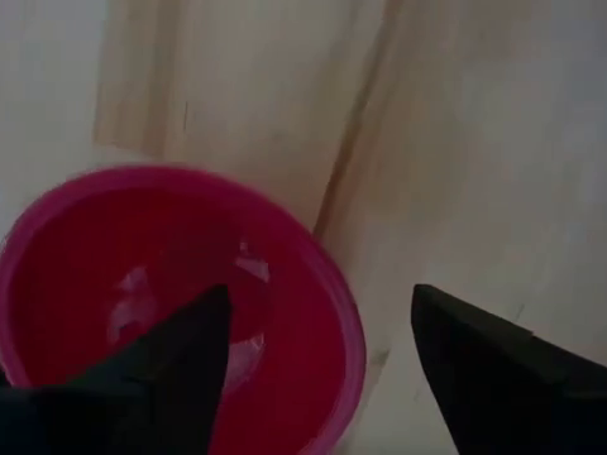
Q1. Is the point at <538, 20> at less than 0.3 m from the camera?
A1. yes

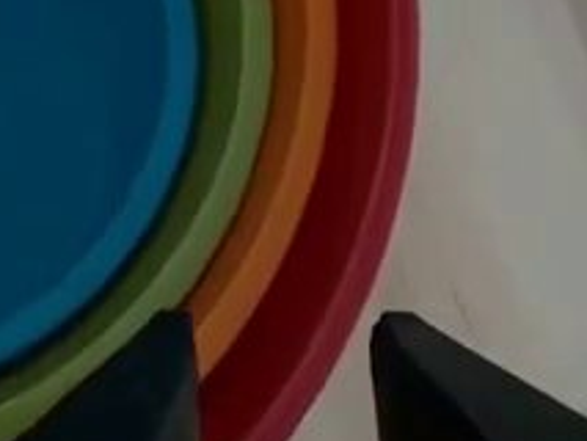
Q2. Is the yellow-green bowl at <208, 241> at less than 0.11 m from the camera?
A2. no

